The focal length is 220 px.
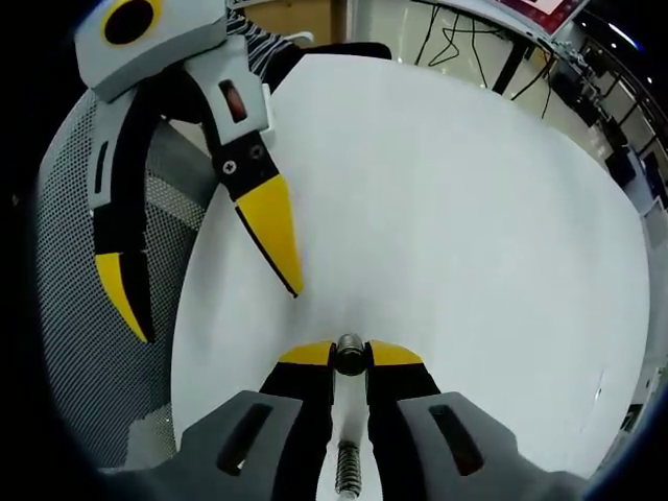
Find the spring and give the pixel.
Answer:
[347,471]

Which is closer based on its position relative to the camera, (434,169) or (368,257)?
(368,257)

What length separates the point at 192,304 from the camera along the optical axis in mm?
155

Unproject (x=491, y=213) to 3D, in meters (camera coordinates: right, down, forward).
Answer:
(0.142, -0.034, 0.174)

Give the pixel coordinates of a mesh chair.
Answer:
[73, 314]

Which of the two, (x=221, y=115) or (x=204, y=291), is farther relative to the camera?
(x=204, y=291)

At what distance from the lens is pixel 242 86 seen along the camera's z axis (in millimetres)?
72

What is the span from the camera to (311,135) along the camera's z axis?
7.98 inches

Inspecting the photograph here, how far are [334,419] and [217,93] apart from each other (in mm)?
208

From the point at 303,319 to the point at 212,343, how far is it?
8.2 cm

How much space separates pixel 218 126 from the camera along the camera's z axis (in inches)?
2.84

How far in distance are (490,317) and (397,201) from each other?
126 mm

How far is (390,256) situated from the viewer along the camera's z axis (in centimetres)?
16.4

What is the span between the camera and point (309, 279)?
0.523 feet

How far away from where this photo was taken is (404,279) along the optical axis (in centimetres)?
15.8

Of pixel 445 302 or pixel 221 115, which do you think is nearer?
pixel 221 115

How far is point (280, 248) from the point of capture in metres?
0.093

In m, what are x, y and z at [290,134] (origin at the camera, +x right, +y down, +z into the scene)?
(-0.053, -0.120, 0.205)

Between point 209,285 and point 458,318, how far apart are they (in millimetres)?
202
